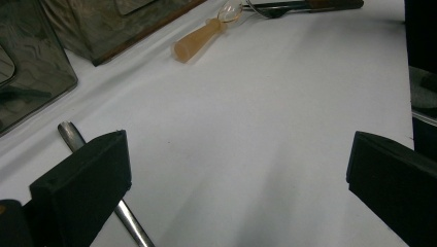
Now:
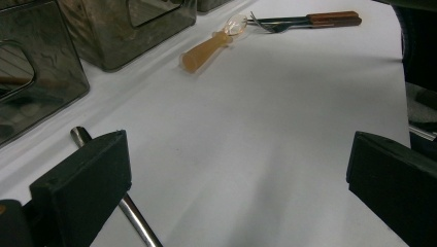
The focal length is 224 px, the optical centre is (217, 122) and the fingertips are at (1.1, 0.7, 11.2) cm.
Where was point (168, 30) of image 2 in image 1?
[160, 18]
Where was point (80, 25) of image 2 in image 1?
[64, 15]
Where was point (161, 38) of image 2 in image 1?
[152, 27]
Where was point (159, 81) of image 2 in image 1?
[150, 72]
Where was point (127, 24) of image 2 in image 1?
[114, 13]
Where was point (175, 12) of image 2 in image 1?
out of view
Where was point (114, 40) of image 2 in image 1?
[103, 31]
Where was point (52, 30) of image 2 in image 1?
[33, 20]
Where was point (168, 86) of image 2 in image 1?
[160, 78]
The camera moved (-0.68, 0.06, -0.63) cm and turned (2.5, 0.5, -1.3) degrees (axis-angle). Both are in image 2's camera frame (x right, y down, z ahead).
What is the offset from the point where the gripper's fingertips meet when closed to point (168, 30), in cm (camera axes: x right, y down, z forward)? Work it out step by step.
In image 1: (160, 18)
Lens distortion: small
Without the rotation = (160, 18) rotated by (-2.5, -0.5, 1.3) degrees = (161, 28)
Disparity in x = 161 − 168 = -7 px, too small to triangulate
Depth ≈ 25.4 cm
Right of the camera ≈ -5.6 cm
Down from the camera ≈ -10.6 cm
From the fingertips = (right, down, depth) − fingertips = (-5.6, -10.6, 25.4) − (1.1, 0.7, 11.2) = (-6.7, -11.3, 14.2) cm
Between the fingers? no
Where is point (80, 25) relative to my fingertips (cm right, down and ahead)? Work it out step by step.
In image 1: (64, 15)
Lens distortion: small, but the shift is too small to rely on once the turn is undone
Depth ≈ 18.5 cm
Right of the camera ≈ -11.4 cm
Down from the camera ≈ -8.2 cm
From the fingertips = (right, down, depth) − fingertips = (-11.4, -8.2, 18.5) − (1.1, 0.7, 11.2) = (-12.5, -8.9, 7.3) cm
Between the fingers? no
